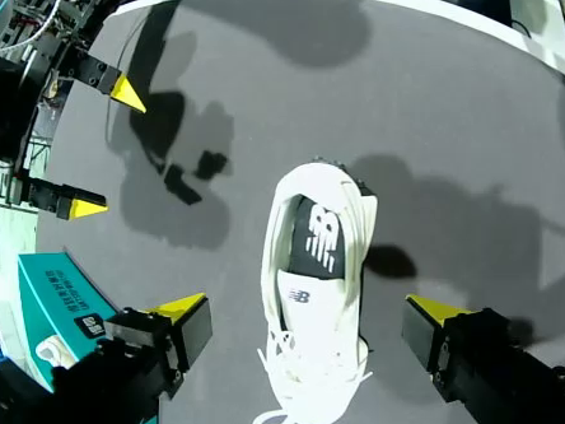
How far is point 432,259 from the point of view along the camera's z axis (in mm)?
251

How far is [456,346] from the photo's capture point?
0.186 ft

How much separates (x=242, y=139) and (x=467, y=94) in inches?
11.18

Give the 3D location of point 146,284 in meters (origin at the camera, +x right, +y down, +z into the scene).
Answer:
(-0.217, 0.114, 0.378)

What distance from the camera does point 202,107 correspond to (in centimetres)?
35.4

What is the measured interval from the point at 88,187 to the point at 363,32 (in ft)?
1.84

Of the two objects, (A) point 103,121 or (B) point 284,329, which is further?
(A) point 103,121

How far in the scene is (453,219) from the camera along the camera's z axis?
0.801 ft

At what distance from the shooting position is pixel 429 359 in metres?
0.07

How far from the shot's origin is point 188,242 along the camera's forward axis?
0.35 m

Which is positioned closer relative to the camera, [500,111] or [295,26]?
[500,111]

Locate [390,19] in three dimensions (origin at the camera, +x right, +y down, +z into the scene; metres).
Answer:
(0.135, -0.258, 0.272)

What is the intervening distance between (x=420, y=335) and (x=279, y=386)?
0.23m

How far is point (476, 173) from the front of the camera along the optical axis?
0.774ft

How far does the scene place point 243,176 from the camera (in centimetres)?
32.6

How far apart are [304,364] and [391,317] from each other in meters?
0.11

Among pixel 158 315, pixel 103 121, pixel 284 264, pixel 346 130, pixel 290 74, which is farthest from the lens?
pixel 103 121

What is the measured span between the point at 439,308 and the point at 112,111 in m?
0.59

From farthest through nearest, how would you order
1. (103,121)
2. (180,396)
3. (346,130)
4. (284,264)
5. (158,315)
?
(103,121) > (180,396) > (346,130) > (284,264) > (158,315)

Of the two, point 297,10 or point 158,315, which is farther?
point 297,10

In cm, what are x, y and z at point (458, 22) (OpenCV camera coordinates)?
(23.0, -26.2, 24.0)

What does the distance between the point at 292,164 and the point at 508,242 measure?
10.54 inches

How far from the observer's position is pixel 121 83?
0.534ft
